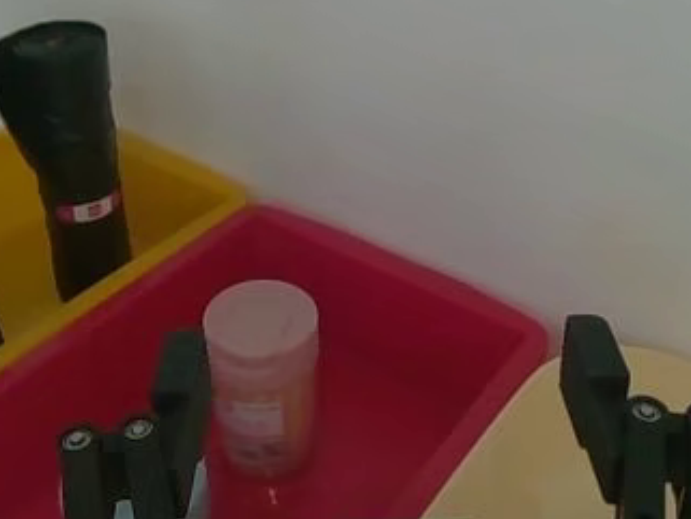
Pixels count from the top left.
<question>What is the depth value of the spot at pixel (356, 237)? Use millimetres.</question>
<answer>It's 438 millimetres away.</answer>
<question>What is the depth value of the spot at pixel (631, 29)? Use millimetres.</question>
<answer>It's 310 millimetres away.</answer>
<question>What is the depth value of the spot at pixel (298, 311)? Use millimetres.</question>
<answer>It's 369 millimetres away.</answer>
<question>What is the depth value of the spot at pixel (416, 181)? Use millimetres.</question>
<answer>It's 409 millimetres away.</answer>
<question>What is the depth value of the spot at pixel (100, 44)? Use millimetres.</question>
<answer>It's 399 millimetres away.</answer>
